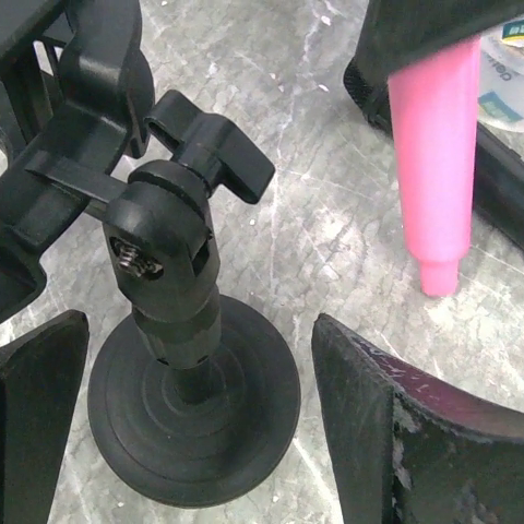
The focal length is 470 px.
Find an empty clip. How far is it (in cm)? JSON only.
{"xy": [106, 76], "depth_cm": 9.2}
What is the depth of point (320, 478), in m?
0.235
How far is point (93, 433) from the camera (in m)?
0.234
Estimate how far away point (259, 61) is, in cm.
35.9
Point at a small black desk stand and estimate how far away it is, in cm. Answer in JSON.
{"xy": [177, 273], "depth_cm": 8.9}
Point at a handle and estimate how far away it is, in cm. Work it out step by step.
Location: (439, 152)
Edges: (397, 164), (474, 168)
Size in the image = √((474 - 397)² + (168 - 164)²) = 77 px
Actual size ≈ 3.3 cm
Distance from the camera = focal length × actual size / size in the image = 470 × 3.3 / 77 = 20.1 cm
